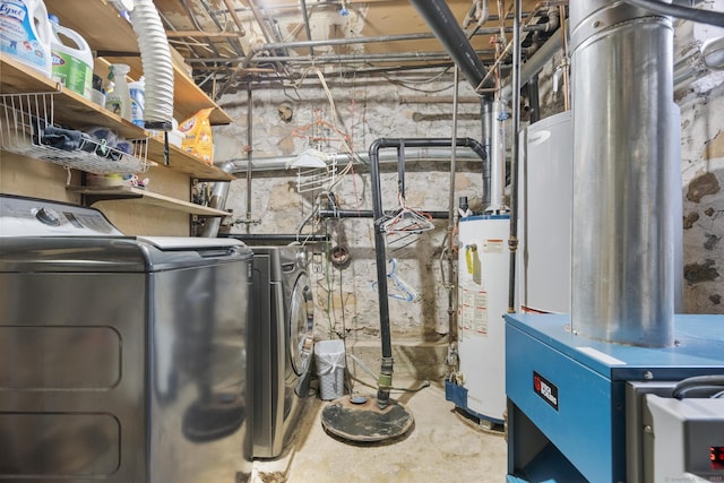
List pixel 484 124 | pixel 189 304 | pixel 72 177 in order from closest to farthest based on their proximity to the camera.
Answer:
pixel 189 304, pixel 72 177, pixel 484 124

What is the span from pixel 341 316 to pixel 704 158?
7.72 feet

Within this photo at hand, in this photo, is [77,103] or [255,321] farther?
[255,321]

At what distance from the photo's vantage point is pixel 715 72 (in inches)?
51.5

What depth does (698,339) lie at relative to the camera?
0.69 metres

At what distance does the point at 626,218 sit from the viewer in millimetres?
675

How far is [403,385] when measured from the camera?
2.54m

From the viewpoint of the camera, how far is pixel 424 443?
1852 millimetres

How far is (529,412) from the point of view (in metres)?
0.78

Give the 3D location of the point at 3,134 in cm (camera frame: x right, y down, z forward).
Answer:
(-119, -36, 109)

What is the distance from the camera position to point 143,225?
1903 millimetres

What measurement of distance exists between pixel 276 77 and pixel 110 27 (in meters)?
1.49

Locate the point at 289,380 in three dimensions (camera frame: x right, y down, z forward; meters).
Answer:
(-0.40, 0.77, 1.83)

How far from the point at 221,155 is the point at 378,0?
1750mm

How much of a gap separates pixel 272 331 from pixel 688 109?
2185 mm

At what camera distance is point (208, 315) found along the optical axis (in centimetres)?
108

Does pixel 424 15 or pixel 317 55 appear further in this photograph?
pixel 317 55

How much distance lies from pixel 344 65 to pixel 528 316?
8.53 ft

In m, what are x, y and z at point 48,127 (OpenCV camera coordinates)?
(-1.02, -0.37, 1.07)

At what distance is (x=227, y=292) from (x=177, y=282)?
328 millimetres

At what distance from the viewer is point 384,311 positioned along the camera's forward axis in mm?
2359

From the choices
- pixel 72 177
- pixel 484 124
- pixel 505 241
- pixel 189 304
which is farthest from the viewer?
pixel 484 124

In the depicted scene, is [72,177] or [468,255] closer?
[72,177]
